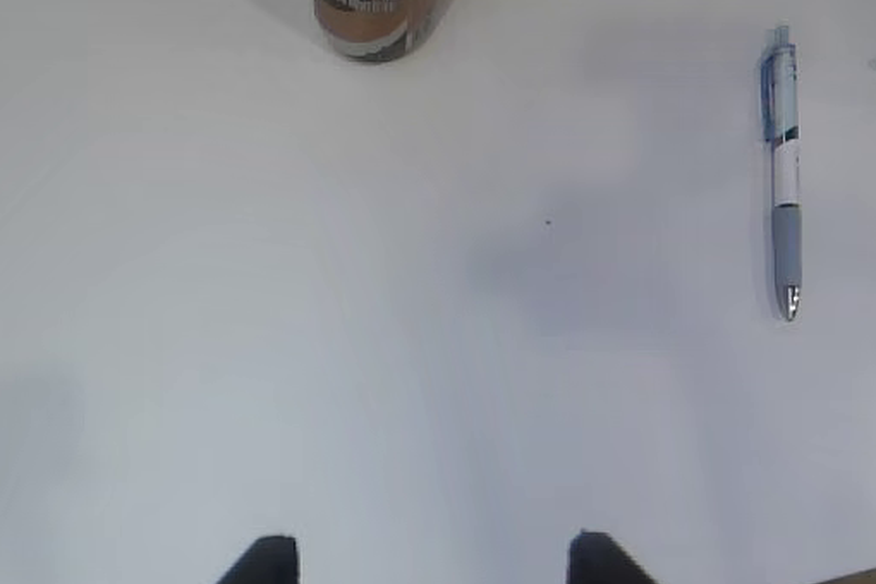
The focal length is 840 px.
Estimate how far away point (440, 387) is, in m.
0.39
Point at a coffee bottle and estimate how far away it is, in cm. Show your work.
Position in the image: (373, 23)
Opposite edges: (322, 24), (428, 24)
Size in pixels = 428 - 322 = 106 px
Real size: about 4.9 cm
Distance = focal length * real size / size in pixels = 840 * 4.9 / 106 = 38.8 cm
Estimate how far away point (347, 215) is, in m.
0.40
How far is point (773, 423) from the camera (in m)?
0.40
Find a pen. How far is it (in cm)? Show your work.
Position in the image: (778, 69)
Opposite edges: (778, 30), (787, 318)
Size in pixels = sqrt((787 - 778)^2 + (318 - 30)^2) = 288 px
Real size: about 14.9 cm
Distance = focal length * real size / size in pixels = 840 * 14.9 / 288 = 43.5 cm
